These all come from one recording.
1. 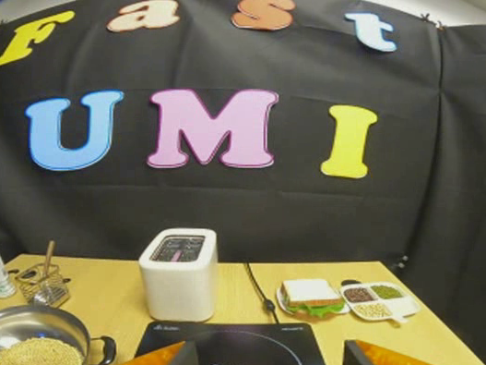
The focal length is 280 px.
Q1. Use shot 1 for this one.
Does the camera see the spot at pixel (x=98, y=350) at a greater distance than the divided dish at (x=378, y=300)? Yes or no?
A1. No.

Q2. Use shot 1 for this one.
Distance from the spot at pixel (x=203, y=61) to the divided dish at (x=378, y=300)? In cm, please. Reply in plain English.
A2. The vector from the divided dish at (x=378, y=300) to the spot at pixel (x=203, y=61) has a length of 81.1 cm.

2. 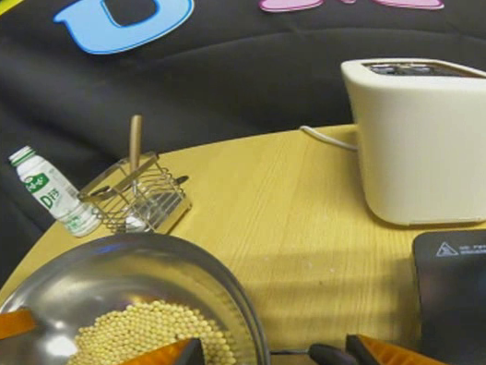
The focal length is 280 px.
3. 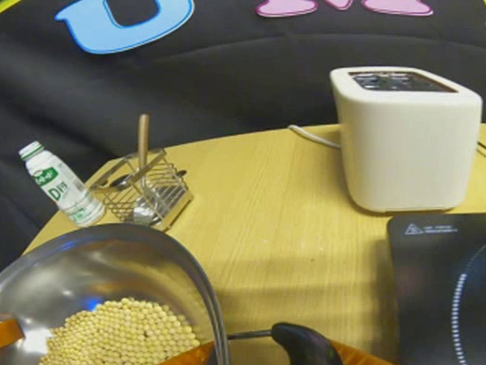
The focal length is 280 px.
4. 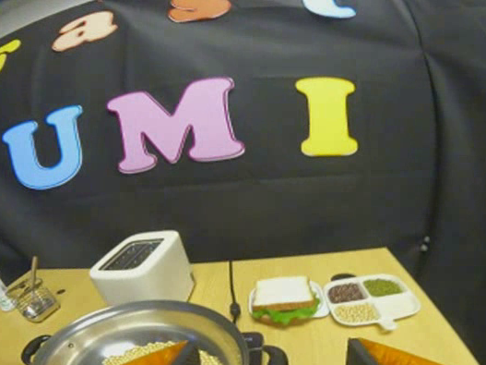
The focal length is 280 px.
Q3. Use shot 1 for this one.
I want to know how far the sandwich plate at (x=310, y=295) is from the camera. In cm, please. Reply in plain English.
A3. The z-distance from the camera to the sandwich plate at (x=310, y=295) is 46.9 cm.

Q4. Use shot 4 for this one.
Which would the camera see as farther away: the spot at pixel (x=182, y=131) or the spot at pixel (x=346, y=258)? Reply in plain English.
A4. Of the two, the spot at pixel (x=182, y=131) and the spot at pixel (x=346, y=258), the farther is the spot at pixel (x=182, y=131).

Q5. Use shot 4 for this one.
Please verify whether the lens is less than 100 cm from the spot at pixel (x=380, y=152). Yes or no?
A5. Yes.

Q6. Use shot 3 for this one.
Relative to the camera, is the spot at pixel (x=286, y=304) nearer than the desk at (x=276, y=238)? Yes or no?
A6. Yes.

